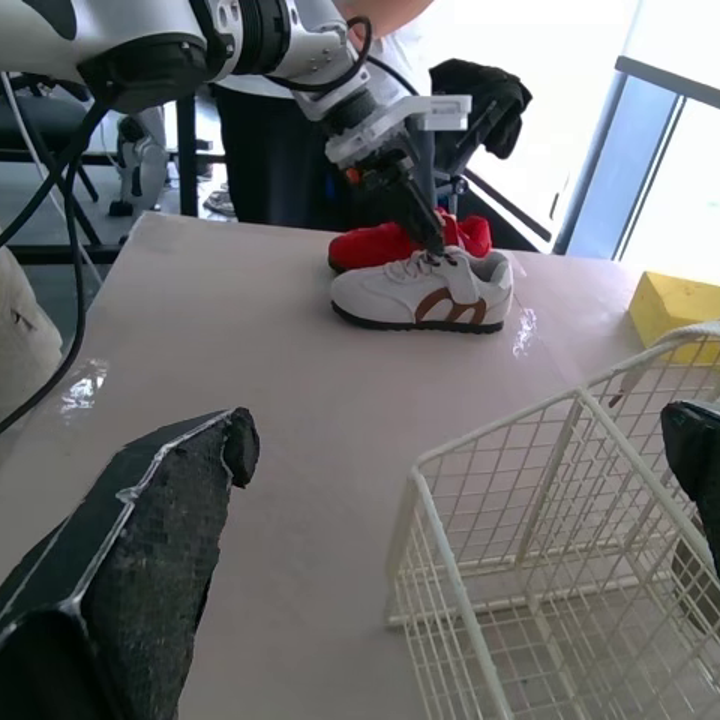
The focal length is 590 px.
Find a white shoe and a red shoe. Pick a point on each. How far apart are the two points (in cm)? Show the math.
White shoe: pixel (461, 293), depth ≈ 50.4 cm
Red shoe: pixel (362, 251), depth ≈ 56.4 cm
Gap in the image plane ≈ 10.1 cm
Depth gap = 56.4 - 50.4 = 6.0 cm
Distance = √(gap in the image plane² + depth gap²) = √(10.1² + 6.0²) = 11.7 cm
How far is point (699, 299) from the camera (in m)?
0.569
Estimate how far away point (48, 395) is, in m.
0.377
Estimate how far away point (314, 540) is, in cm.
32.3
